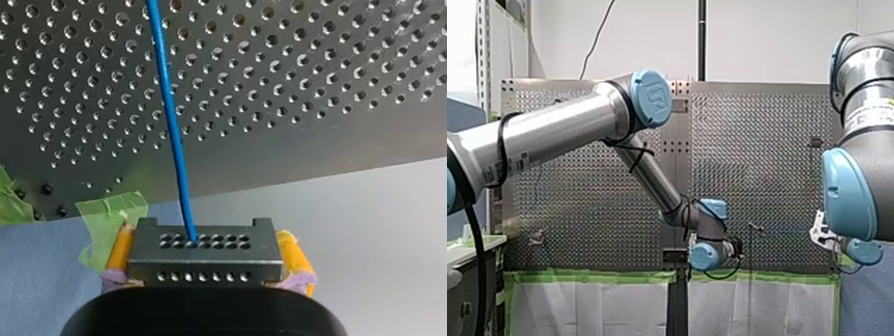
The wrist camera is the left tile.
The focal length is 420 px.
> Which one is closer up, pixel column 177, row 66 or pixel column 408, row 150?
pixel column 177, row 66
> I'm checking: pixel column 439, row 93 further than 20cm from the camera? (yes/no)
yes
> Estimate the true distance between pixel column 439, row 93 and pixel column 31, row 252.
50.8cm
